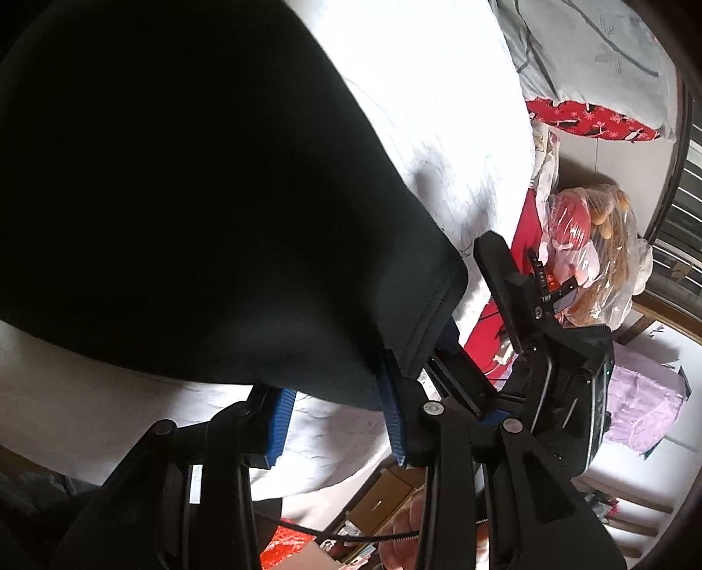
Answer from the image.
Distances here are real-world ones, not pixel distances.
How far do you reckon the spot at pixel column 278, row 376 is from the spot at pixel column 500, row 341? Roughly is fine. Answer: about 0.68 m
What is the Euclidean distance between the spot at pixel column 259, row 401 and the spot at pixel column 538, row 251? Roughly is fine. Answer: about 0.76 m
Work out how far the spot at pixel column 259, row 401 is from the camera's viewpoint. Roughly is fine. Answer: about 0.09 m
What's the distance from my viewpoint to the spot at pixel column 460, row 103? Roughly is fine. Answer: about 0.14 m
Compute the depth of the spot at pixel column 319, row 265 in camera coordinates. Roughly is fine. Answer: about 0.10 m
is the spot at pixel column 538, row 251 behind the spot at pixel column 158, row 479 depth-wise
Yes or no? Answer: yes
